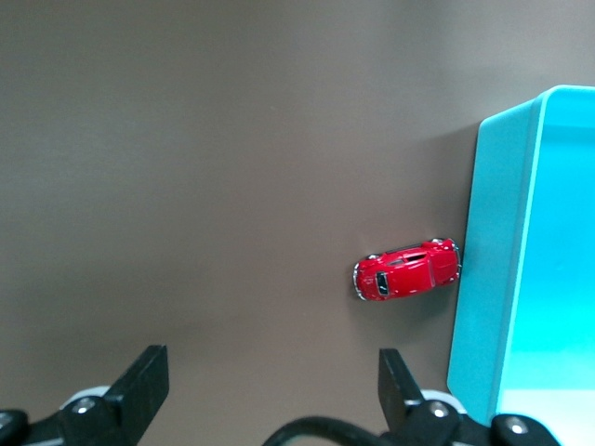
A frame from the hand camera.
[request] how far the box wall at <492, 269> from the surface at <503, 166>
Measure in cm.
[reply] The real-world distance between the box wall at <492, 269> and the surface at <503, 166> is approximately 8.1 cm.
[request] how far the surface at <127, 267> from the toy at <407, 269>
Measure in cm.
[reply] The real-world distance between the surface at <127, 267> and the toy at <407, 269> is approximately 24.9 cm.
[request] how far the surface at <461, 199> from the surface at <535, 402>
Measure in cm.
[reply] The real-world distance between the surface at <461, 199> and the surface at <535, 402> is approximately 22.8 cm.
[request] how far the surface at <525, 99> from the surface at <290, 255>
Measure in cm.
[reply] The real-world distance between the surface at <525, 99> and the surface at <290, 255> is approximately 26.3 cm.
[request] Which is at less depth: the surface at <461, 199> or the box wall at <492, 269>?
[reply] Weighing the surface at <461, 199> against the box wall at <492, 269> for camera distance, the nearer is the box wall at <492, 269>.
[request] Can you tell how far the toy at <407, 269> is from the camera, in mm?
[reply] From the lens, the toy at <407, 269> is about 301 mm away.
